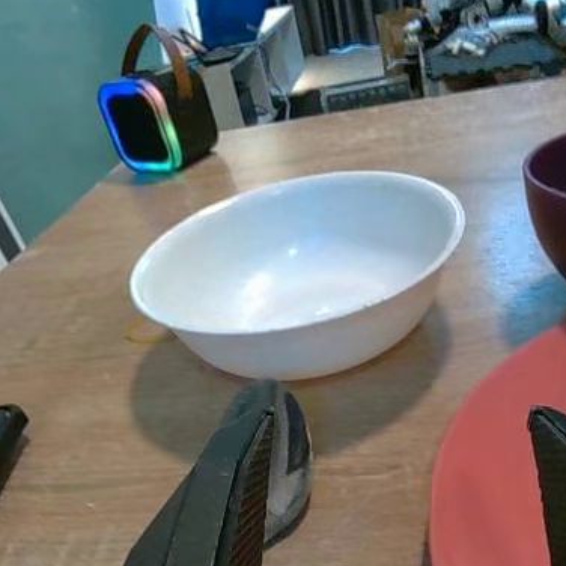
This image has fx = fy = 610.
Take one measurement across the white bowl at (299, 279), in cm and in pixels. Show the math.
True span ≈ 13.4 cm
Opposite edges: (157, 320), (461, 233)
Apparent span = sqrt((461 - 157)^2 + (320 - 233)^2) = 316 px
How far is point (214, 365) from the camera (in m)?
0.29
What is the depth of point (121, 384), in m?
0.30
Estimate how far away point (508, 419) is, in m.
0.21
